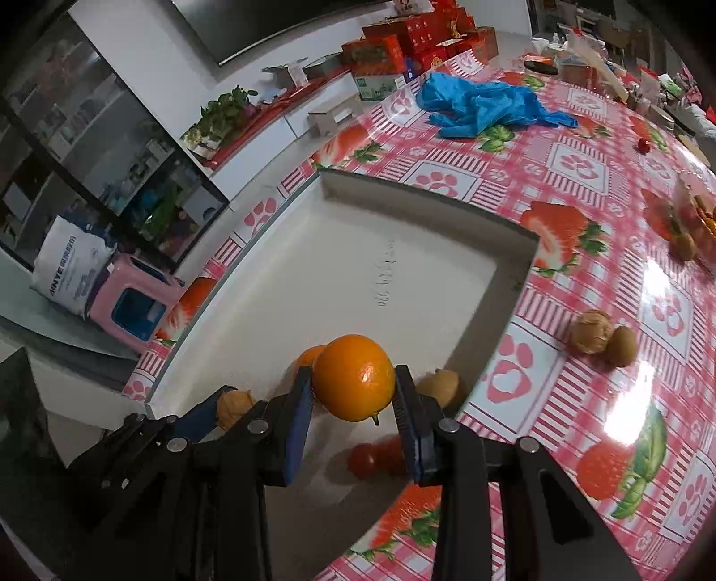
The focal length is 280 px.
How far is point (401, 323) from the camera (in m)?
0.184
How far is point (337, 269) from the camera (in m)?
0.222
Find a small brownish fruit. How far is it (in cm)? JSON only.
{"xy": [587, 330], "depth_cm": 12.1}
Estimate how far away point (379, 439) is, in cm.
15.6
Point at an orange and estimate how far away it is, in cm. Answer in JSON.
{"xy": [354, 376], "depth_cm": 9.8}
